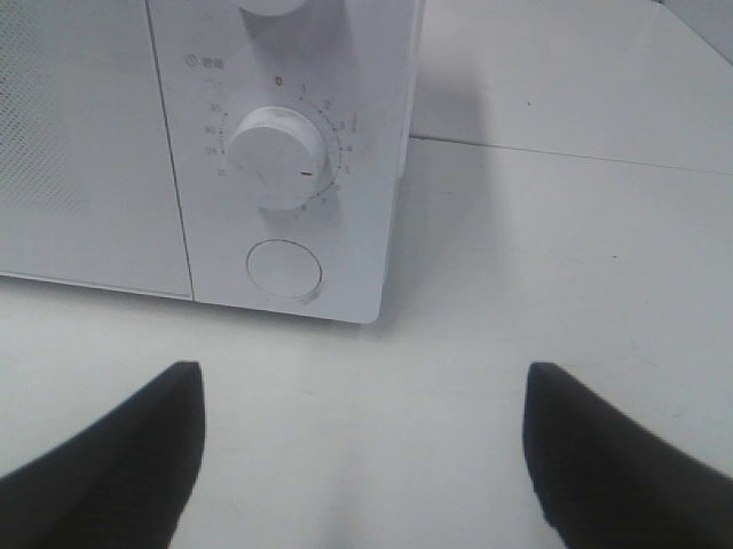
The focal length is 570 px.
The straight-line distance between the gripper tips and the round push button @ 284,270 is 15.3 cm.
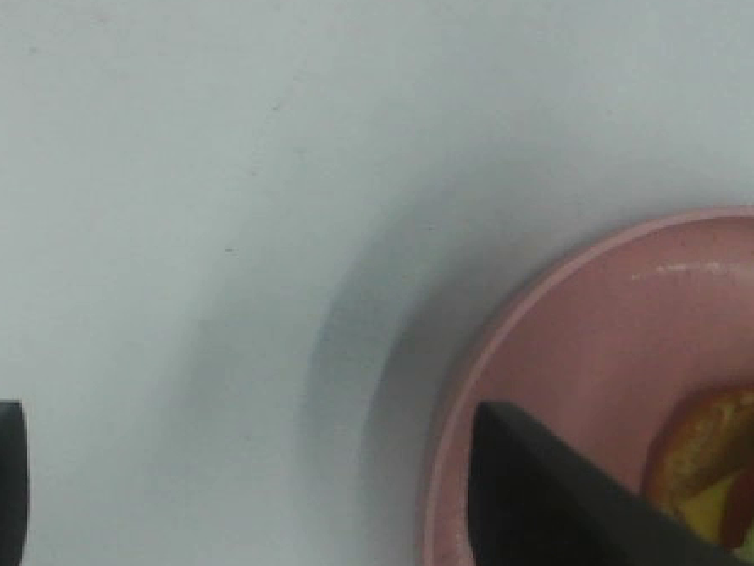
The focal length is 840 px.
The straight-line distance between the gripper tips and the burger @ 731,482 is 17.8 cm.
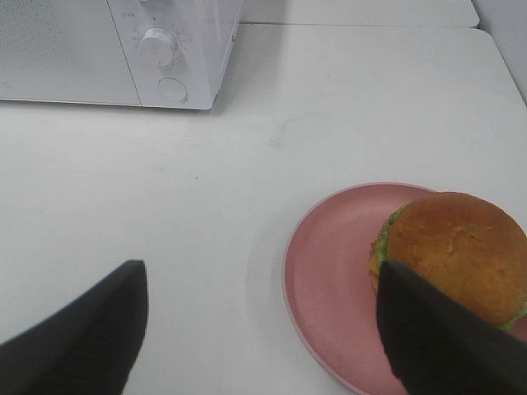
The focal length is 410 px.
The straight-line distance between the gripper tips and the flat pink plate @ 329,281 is 25.7 cm.
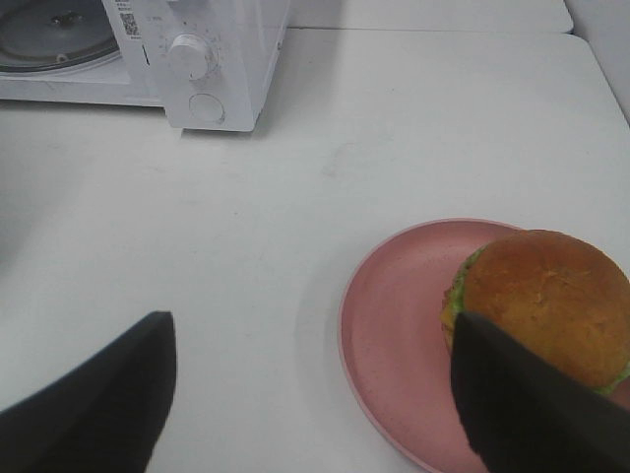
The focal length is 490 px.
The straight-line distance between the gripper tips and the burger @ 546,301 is 20.1 cm.
